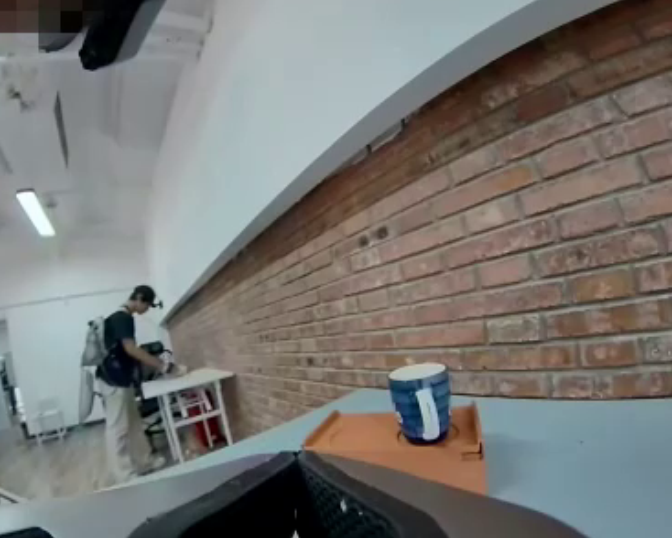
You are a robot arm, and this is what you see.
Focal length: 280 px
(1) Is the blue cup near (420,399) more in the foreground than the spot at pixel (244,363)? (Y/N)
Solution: Y
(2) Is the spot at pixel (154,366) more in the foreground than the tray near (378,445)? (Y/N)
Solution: N
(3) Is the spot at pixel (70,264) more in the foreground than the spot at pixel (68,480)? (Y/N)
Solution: N
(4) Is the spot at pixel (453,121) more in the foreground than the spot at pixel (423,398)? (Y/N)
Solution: N
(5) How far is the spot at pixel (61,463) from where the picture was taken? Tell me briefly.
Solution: The distance between the lens and the spot at pixel (61,463) is 1.68 m.
